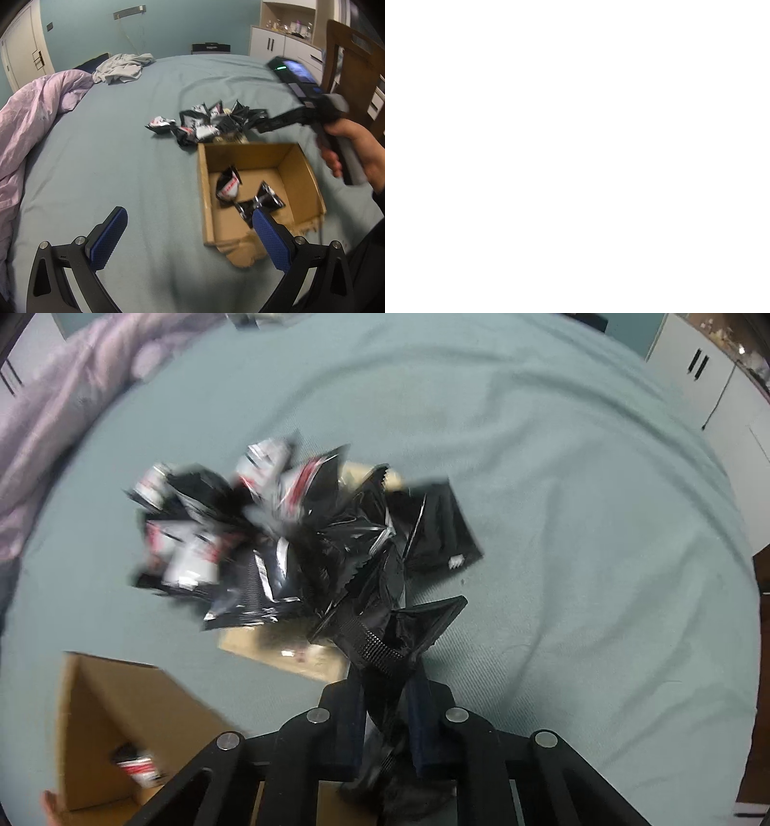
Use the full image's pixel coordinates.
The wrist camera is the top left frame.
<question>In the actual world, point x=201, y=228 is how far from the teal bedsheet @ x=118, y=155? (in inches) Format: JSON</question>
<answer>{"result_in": 9.0}</answer>
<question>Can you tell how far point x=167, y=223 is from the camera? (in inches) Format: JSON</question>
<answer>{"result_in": 8.7}</answer>
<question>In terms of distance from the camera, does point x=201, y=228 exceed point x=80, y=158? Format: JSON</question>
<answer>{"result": false}</answer>
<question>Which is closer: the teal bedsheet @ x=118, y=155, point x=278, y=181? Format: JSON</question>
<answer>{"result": "point x=278, y=181"}</answer>
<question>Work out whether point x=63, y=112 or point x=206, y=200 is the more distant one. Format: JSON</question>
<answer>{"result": "point x=63, y=112"}</answer>
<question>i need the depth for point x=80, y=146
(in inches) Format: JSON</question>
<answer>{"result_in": 13.0}</answer>
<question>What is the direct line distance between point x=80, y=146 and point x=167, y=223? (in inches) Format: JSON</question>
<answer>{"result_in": 12.4}</answer>
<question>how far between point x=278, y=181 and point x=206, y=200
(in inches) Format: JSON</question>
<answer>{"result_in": 7.1}</answer>
